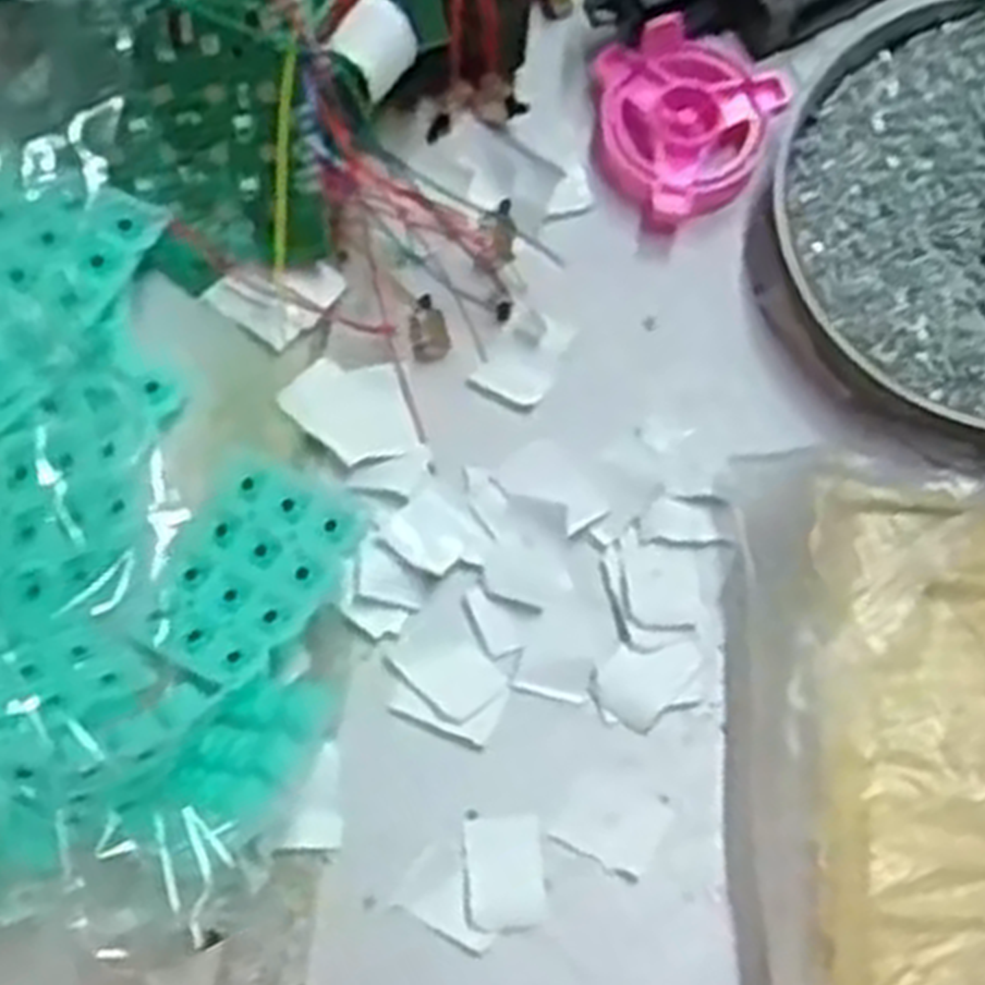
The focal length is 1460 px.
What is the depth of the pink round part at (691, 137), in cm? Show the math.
Edge pixels: (741, 50), (642, 222)
Actual size ≈ 5.8 cm
Apparent size = √((741 - 642)² + (222 - 50)²) = 198 px
Distance from the camera = focal length × actual size / apparent size = 1460 × 5.8 / 198 = 42.8 cm
